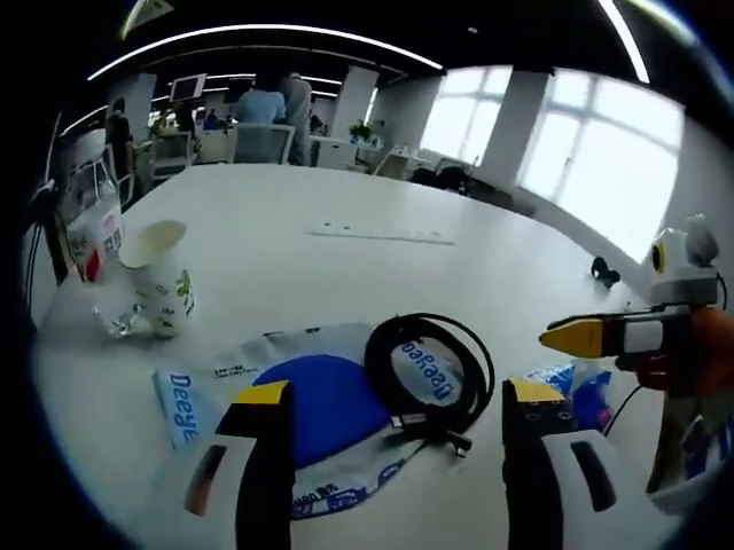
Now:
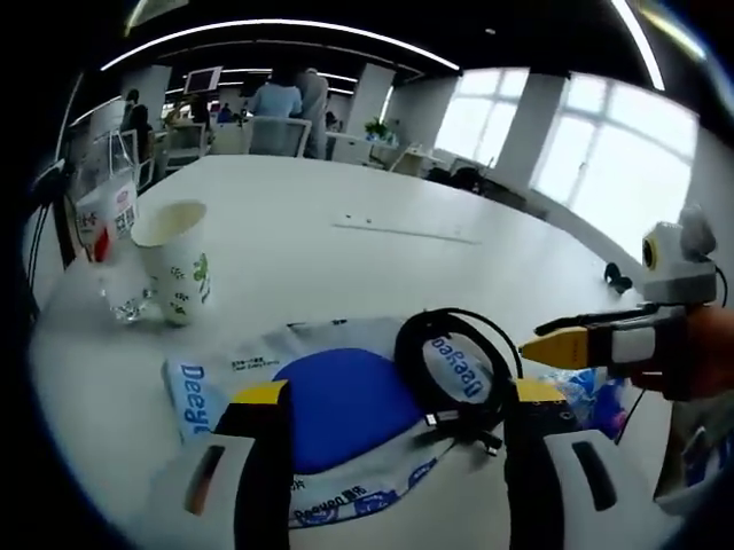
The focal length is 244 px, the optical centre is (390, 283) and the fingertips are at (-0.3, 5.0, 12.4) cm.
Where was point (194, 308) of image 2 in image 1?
[179, 321]
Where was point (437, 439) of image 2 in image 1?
[406, 440]
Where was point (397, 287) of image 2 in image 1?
[372, 292]
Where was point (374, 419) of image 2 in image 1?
[345, 421]
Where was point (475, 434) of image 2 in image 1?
[443, 436]
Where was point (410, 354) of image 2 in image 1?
[379, 359]
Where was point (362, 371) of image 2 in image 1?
[335, 376]
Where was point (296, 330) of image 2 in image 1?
[272, 339]
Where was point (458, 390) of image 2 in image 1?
[427, 393]
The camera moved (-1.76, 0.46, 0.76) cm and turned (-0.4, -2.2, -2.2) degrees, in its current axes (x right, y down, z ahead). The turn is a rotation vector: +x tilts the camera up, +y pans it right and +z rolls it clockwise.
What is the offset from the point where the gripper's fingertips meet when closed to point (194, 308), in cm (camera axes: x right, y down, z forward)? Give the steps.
Same point in image 1: (179, 321)
Lens distortion: too large to triangulate
Depth by eye ≈ 14.2 cm
Right of the camera ≈ -15.2 cm
Down from the camera ≈ 1.9 cm
Offset = (right, down, depth) − fingertips = (-15.2, 1.9, 14.2) − (-0.3, 5.0, 12.4) = (-14.9, -3.1, 1.8) cm
Is that point where the fingertips would close? no
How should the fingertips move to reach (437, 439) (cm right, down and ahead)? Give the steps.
Same point in image 1: (406, 440)
Lens distortion: too large to triangulate
Depth by eye ≈ 13.2 cm
Right of the camera ≈ 3.0 cm
Down from the camera ≈ 10.1 cm
Offset = (right, down, depth) − fingertips = (3.0, 10.1, 13.2) − (-0.3, 5.0, 12.4) = (3.3, 5.1, 0.8) cm
Is that point where the fingertips would close? no
